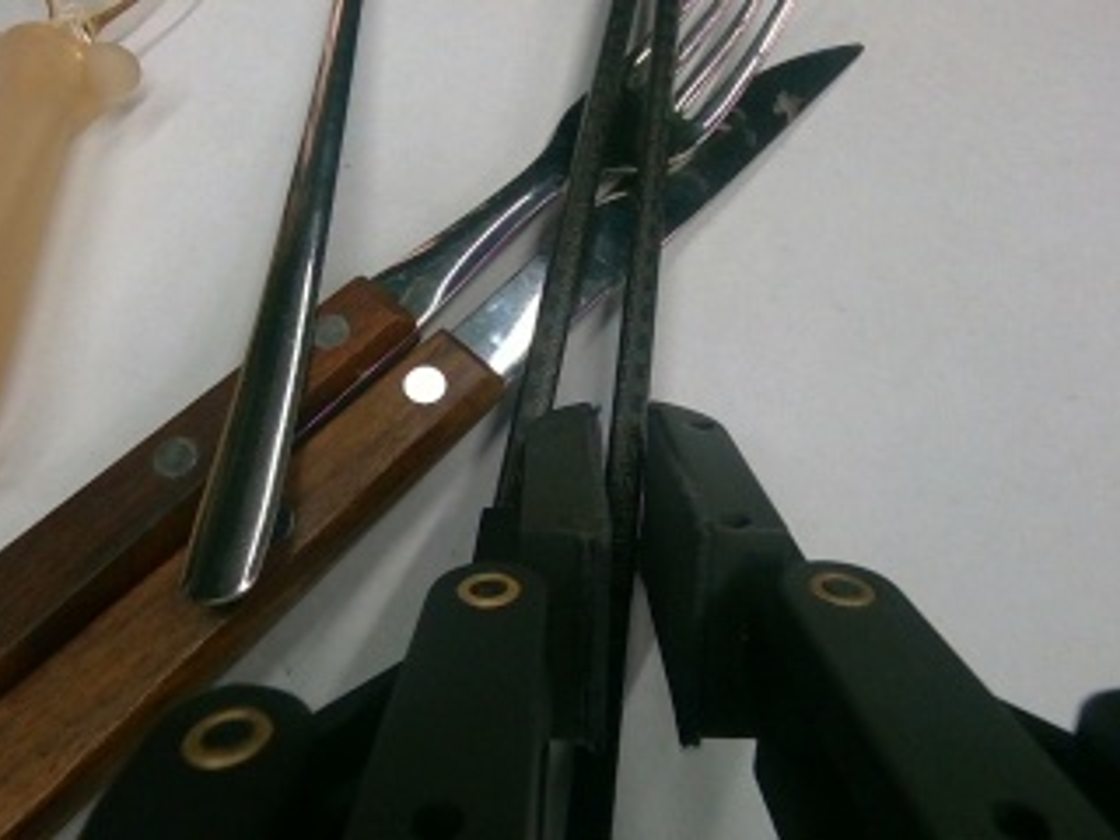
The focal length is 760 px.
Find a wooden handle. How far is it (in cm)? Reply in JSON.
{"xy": [1, 785], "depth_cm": 8.1}
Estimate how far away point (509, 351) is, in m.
0.12
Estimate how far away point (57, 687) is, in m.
0.09
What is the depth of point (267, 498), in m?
0.09
